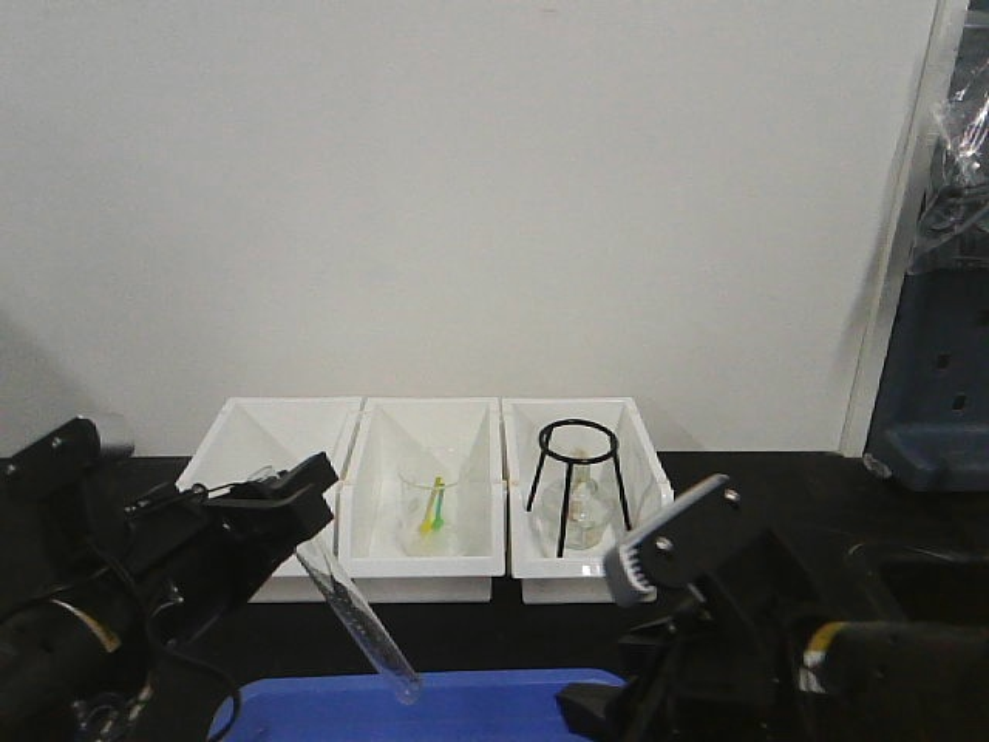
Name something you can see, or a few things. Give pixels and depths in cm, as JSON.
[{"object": "grey pegboard drying rack", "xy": [927, 424], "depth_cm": 94.1}, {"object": "yellow green plastic spoons", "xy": [433, 520], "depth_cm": 82.2}, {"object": "black metal tripod stand", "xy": [544, 436], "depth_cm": 88.7}, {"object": "glass beaker in middle bin", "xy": [419, 478], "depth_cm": 90.2}, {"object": "plastic bag of pegs", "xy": [949, 220], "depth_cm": 77.6}]
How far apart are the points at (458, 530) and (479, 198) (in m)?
0.370
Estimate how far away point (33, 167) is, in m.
0.826
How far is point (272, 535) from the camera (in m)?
0.372
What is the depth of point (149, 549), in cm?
35.0
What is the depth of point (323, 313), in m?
0.901
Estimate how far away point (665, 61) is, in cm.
79.8
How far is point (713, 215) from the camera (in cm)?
86.6
